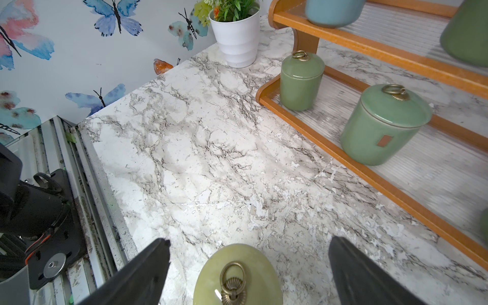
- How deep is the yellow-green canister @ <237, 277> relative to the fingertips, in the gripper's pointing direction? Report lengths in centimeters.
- about 2.4 cm
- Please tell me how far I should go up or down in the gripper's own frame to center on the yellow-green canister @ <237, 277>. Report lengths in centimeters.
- down: 6.9 cm
